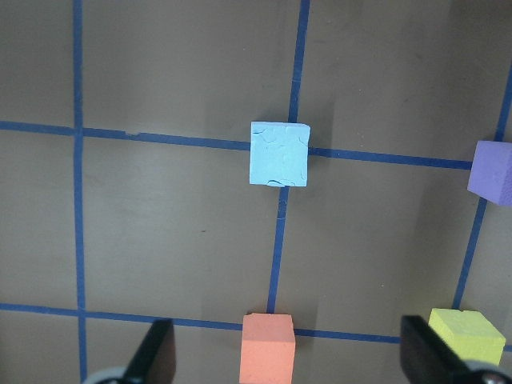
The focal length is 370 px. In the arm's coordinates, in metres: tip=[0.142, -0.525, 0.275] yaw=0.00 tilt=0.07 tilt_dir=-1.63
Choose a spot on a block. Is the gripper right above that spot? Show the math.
Block: pixel (278, 143)
Where the gripper would land: (269, 195)
Offset right in the picture: about 0.009 m
Offset up in the picture: about 0.066 m
Picture right, in the arm's axes = (cos(yaw), sin(yaw)) = (cos(0.00), sin(0.00)) = (1.000, 0.000)
Picture up, in the arm's axes = (-sin(yaw), cos(yaw)) = (0.000, 1.000)
Move = offset right * picture right + offset up * picture up = 0.009 * (1.000, 0.000) + 0.066 * (0.000, 1.000) = (0.009, 0.066) m
Target = tip + move = (0.142, -0.525) + (0.009, 0.066) = (0.151, -0.459) m
Distance to move = sqrt(0.009^2 + 0.066^2) = 0.067 m
Lined up (within 0.02 m)? 0.067 >= 0.02, so no
